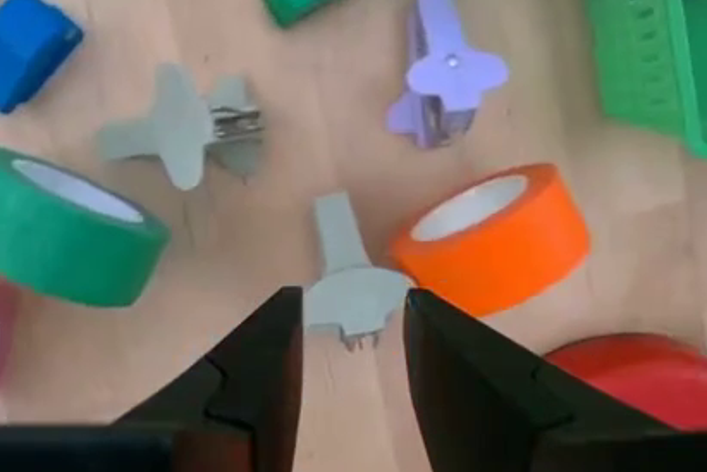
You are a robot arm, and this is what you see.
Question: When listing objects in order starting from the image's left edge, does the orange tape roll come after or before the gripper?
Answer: After

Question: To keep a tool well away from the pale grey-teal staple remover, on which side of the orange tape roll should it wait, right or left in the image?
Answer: Right

